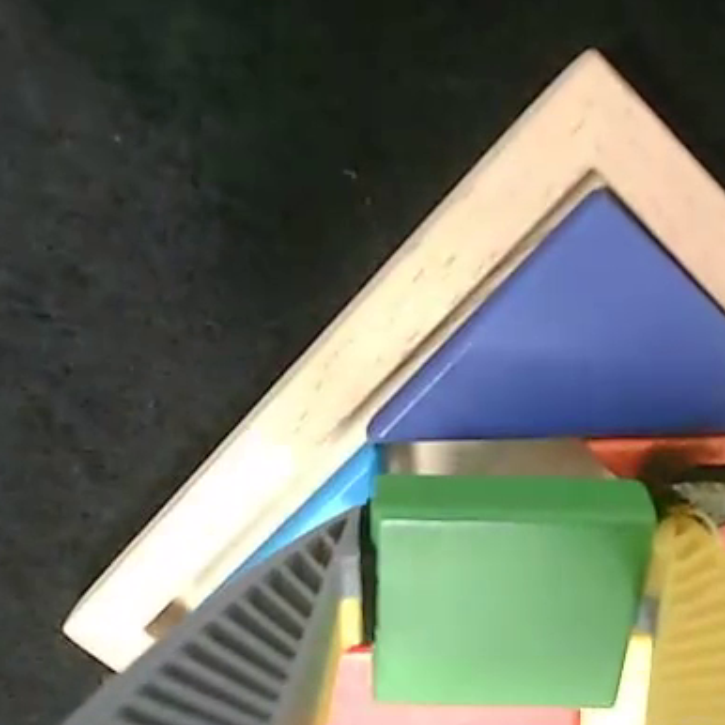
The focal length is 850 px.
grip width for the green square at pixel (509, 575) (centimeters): 3.4
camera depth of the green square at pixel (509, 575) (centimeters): 11.0
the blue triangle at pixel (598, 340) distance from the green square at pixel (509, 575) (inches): 1.3
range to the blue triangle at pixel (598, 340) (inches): 4.5
